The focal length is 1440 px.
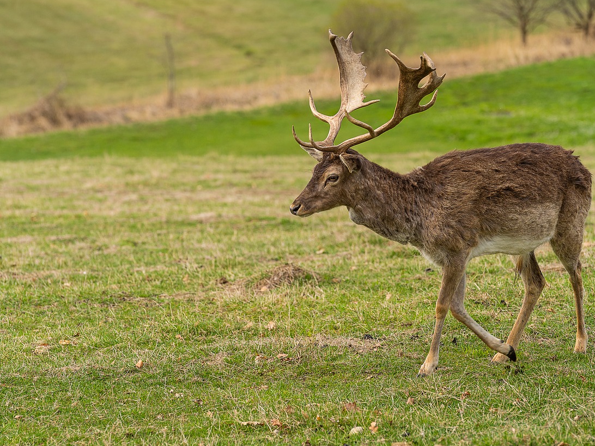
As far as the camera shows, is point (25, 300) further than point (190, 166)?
No

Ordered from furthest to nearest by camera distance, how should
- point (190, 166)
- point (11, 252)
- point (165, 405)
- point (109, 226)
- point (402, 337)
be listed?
point (190, 166)
point (109, 226)
point (11, 252)
point (402, 337)
point (165, 405)

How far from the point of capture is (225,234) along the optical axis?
94.2 feet

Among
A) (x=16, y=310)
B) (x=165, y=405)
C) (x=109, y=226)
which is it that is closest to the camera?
(x=165, y=405)

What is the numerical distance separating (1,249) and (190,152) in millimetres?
37106

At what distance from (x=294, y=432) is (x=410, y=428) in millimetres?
981

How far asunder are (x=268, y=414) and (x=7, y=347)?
4927mm

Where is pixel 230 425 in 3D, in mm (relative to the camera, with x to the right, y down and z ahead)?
(-574, 1729, 12268)

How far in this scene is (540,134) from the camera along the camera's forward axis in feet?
195

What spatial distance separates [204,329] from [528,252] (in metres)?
4.09

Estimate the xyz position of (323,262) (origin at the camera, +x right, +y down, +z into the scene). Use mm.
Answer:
(410, 631, 22779)

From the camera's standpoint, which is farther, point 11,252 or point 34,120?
point 34,120

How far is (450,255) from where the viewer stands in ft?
47.9

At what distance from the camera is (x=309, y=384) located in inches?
548

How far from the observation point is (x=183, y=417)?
12648mm

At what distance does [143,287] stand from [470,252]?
7.44 meters

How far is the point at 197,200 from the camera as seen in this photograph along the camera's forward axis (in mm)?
37813

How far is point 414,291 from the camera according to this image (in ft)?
63.4

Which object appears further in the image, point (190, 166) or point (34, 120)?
point (34, 120)

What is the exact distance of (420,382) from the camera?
44.8ft

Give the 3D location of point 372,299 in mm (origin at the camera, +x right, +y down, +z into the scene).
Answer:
(981, 999, 18804)

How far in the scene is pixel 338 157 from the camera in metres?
14.9

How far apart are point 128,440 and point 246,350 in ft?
13.2
